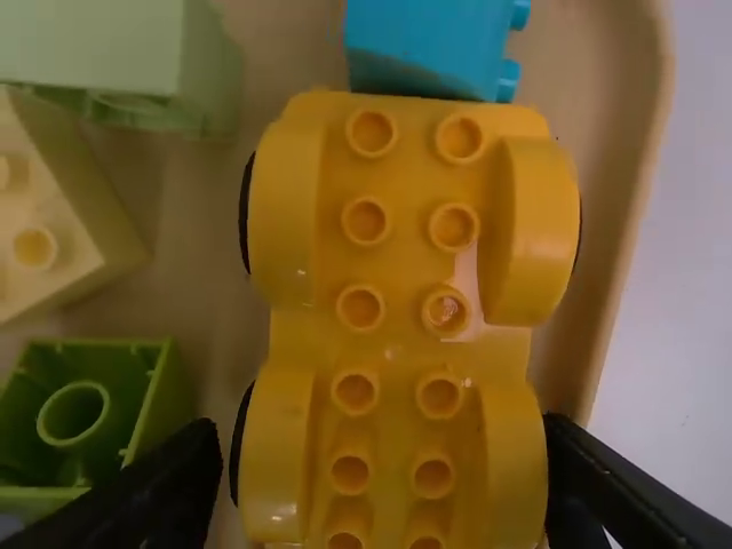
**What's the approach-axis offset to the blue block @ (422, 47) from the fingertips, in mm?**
15

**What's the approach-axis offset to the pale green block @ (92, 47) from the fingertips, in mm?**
11

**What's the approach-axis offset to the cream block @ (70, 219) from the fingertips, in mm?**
11

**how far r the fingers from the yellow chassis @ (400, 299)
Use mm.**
36

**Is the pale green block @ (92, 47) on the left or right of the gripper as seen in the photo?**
left

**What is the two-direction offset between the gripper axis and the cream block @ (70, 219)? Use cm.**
5.9 to the left, then 4.6 up

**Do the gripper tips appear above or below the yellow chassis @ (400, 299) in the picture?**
below

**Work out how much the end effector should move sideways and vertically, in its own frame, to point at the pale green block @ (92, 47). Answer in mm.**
46 to the left, then 75 up

